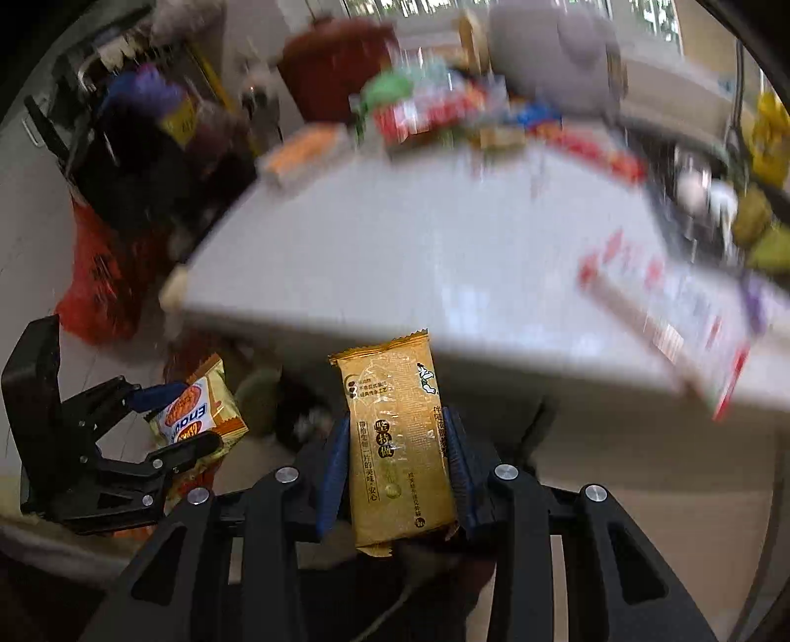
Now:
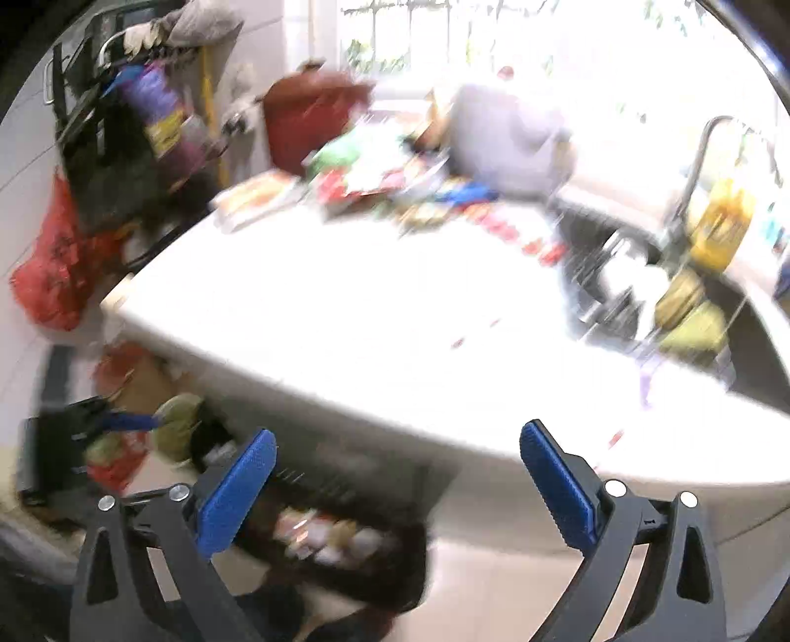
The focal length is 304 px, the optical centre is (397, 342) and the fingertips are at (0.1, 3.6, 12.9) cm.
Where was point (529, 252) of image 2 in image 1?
[617, 169]
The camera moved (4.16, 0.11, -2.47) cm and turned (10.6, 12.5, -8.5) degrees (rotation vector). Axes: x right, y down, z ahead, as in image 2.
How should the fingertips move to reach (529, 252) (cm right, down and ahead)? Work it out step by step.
Match in image 1: (617, 169)
Lens distortion: too large to triangulate
Estimated depth ≈ 30.9 cm
Right of the camera ≈ 14.7 cm
Down from the camera ≈ -10.1 cm
From the fingertips = (right, down, depth) − fingertips = (14.7, -10.1, 30.9) − (0.1, 3.6, 12.9) = (14.6, -13.7, 18.0) cm
Between the fingers? no
